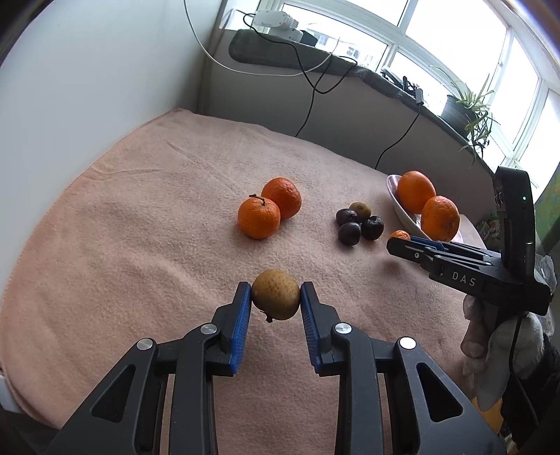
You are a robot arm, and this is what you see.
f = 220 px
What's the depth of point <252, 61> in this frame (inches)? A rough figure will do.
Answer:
15 in.
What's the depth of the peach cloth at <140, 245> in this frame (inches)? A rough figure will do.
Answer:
6 in.
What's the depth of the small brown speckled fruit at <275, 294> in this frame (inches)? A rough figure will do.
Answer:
4 in.
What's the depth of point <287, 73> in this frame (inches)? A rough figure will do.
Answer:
15 in.
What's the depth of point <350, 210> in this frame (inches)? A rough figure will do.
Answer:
9 in.
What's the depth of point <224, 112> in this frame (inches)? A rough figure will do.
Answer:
18 in.
